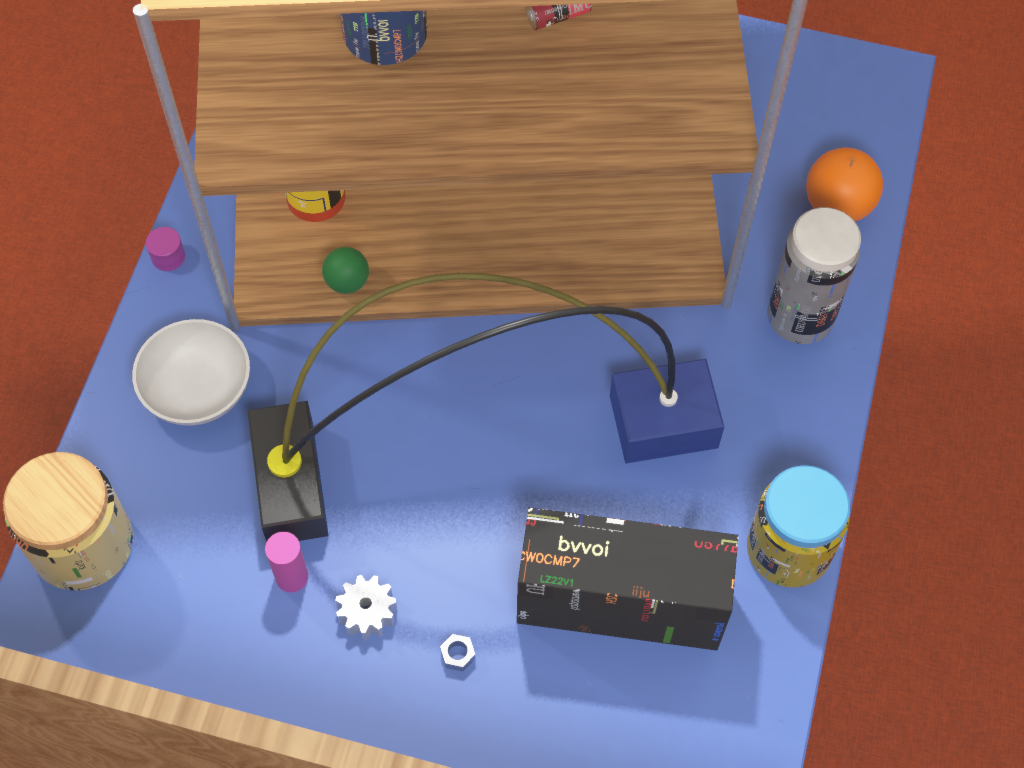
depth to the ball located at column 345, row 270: 1.48 meters
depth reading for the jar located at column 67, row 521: 1.32 meters
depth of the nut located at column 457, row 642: 1.37 meters
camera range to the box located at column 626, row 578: 1.30 meters
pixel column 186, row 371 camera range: 1.49 meters
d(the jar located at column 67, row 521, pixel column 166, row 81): 0.37 meters
